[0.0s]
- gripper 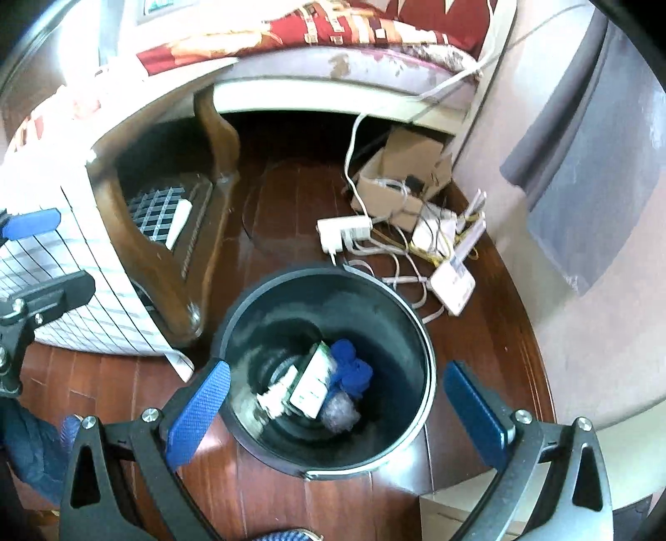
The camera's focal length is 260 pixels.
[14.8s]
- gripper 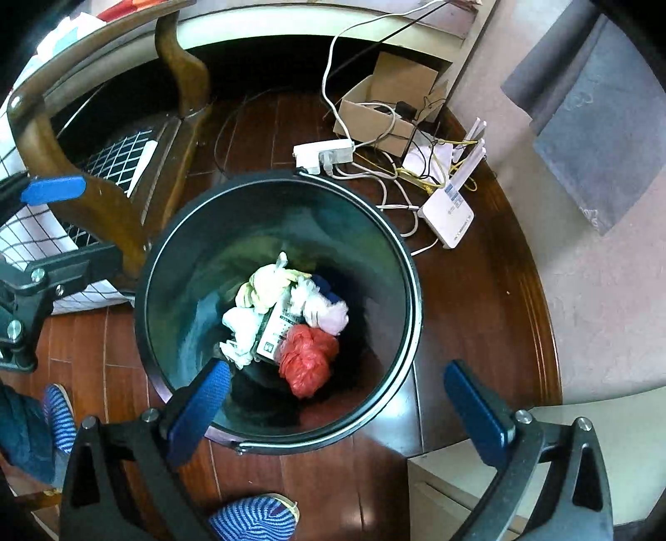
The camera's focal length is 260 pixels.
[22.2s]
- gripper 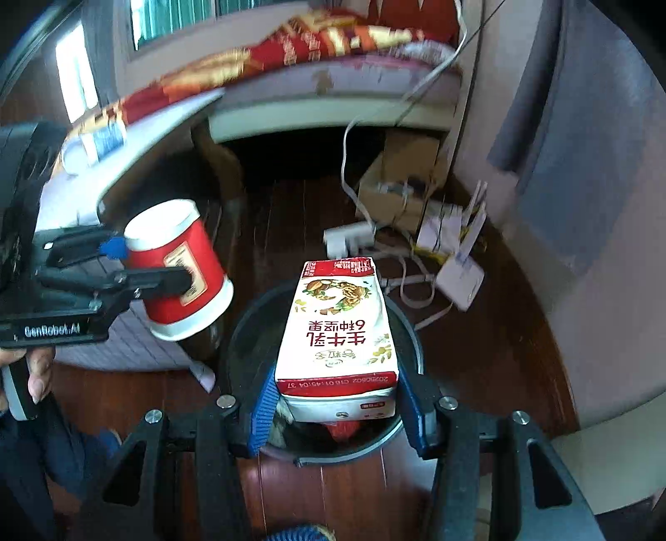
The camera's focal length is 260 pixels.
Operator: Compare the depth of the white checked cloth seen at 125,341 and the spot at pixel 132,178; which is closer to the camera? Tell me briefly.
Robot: The spot at pixel 132,178 is closer to the camera.
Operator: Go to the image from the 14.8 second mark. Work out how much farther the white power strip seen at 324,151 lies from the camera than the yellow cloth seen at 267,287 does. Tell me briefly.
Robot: Looks like 0.161 m.
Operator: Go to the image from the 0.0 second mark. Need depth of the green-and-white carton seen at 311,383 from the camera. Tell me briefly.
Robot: Approximately 0.409 m.
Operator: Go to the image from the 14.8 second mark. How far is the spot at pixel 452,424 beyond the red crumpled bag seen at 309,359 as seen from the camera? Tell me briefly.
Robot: Around 0.100 m deeper.
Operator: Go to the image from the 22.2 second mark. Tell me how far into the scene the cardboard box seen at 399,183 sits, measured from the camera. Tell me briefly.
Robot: Looks like 0.839 m.
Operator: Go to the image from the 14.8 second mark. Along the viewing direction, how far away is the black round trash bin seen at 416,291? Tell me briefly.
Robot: About 0.202 m.
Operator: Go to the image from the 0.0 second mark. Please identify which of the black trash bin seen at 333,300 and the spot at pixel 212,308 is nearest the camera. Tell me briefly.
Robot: It's the black trash bin seen at 333,300.
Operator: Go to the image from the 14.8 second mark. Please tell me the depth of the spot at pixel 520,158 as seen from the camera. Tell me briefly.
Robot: I'd estimate 0.444 m.
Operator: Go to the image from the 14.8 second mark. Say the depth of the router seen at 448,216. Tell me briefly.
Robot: Its depth is about 0.506 m.
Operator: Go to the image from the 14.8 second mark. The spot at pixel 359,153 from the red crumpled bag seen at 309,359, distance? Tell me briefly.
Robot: Straight line: 0.521 m.
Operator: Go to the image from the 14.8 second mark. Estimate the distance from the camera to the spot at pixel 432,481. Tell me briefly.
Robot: It's roughly 0.267 m from the lens.
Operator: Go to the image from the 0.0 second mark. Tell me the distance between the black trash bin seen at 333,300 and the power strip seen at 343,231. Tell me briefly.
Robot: Roughly 0.311 m in a straight line.
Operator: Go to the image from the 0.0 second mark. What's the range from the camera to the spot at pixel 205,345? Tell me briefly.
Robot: I'd estimate 0.474 m.
